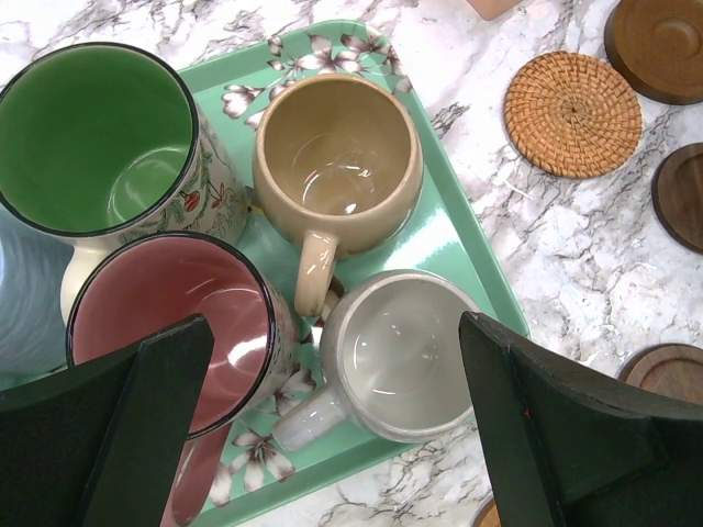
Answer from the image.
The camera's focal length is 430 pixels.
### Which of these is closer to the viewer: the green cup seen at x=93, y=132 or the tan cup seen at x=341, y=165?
green cup

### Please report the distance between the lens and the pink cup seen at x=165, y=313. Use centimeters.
25.4

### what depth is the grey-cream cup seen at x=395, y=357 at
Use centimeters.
28.4

